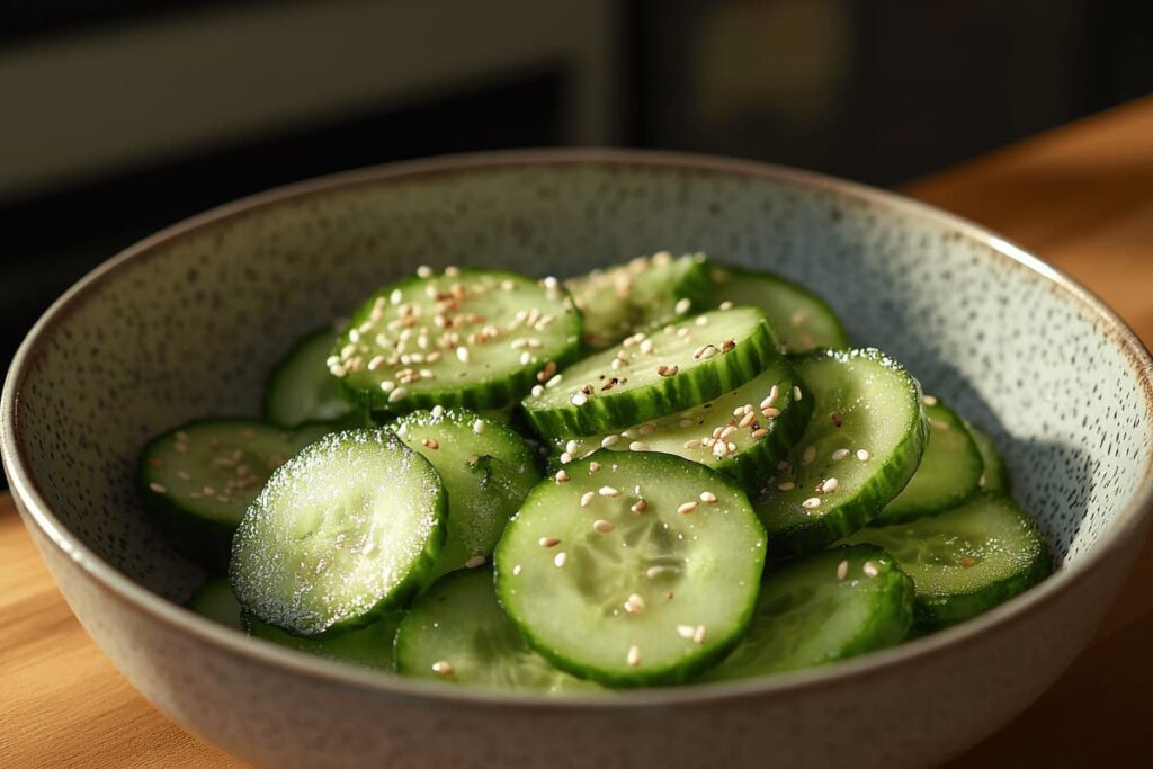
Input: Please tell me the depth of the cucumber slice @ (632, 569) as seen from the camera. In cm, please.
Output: 31.8
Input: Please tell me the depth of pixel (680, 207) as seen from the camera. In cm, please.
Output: 45.3
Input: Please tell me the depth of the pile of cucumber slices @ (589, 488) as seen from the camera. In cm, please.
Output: 33.1
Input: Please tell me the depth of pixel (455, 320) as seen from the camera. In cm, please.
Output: 40.2
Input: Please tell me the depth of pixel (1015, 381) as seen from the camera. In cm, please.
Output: 40.5
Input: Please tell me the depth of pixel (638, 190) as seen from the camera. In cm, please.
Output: 45.3
